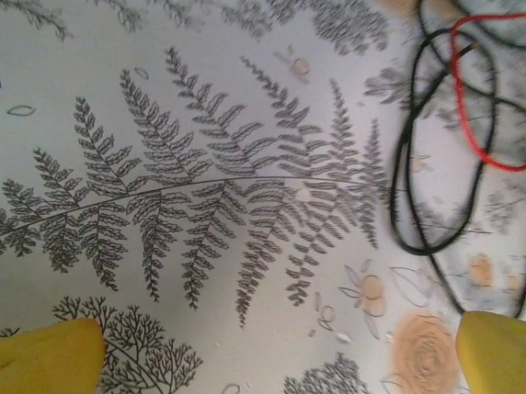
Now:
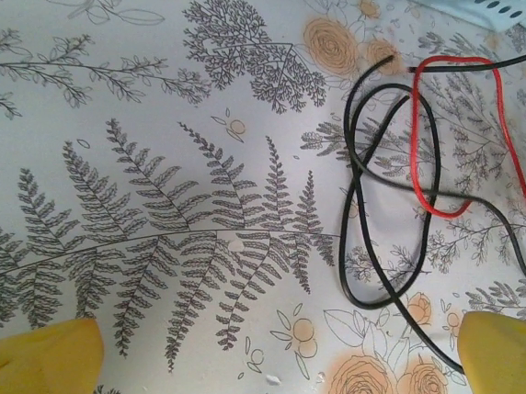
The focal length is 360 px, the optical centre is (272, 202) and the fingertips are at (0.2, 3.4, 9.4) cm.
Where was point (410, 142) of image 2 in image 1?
[470, 95]
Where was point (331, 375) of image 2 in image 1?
[399, 335]
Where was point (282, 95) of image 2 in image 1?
[345, 36]
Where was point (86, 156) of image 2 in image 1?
[146, 88]
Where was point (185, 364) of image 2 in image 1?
[256, 319]
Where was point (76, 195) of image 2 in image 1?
[137, 130]
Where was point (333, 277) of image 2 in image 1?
[399, 234]
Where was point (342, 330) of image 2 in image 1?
[408, 289]
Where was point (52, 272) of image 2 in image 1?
[116, 214]
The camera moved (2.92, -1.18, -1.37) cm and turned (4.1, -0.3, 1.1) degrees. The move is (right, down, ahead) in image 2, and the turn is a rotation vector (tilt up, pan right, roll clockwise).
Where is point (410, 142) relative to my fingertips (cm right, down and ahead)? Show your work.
Match in image 1: (470, 95)
Lens distortion: small
With the camera's turn undone = (470, 95) rotated by (-4.1, 0.3, -1.1) degrees = (467, 119)
Parallax in x = 467 - 410 = 57 px
Pixels from centre = 467 - 272 = 195 px
Depth = (focal length * move right - pixels from centre * move ahead) / parallax = (360 * 2.92 - 195 * (-1.37)) / 57 = (1051.2 - (-267.15)) / 57 = 1318.35 / 57 = 23.1 cm
Right of the camera = (x - centre x) * depth / focal length = (410 - 272) * 23.1 / 360 = 8.9 cm
Down from the camera = (y - centre y) * depth / focal length = (142 - 202) * 23.1 / 360 = -3.9 cm
Offset = (right, down, depth) - fingertips = (8.9, -3.9, 23.1) - (0.2, 3.4, 9.4) = (8.7, -7.3, 13.7) cm
Is that point where the fingertips would close? no
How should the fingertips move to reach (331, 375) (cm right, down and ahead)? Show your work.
Match in image 1: (399, 335)
Lens distortion: small
With the camera's turn undone = (399, 335) rotated by (-4.1, 0.3, -1.1) degrees = (408, 363)
Parallax in x = 408 - 331 = 77 px
Pixels from centre = 408 - 272 = 136 px
Depth = (focal length * move right - pixels from centre * move ahead) / parallax = (360 * 2.92 - 136 * (-1.37)) / 77 = (1051.2 - (-186.32)) / 77 = 1237.52 / 77 = 16.1 cm
Right of the camera = (x - centre x) * depth / focal length = (331 - 272) * 16.1 / 360 = 2.6 cm
Down from the camera = (y - centre y) * depth / focal length = (375 - 202) * 16.1 / 360 = 7.7 cm
Offset = (right, down, depth) - fingertips = (2.6, 7.7, 16.1) - (0.2, 3.4, 9.4) = (2.4, 4.3, 6.7) cm
Is that point where the fingertips would close? no
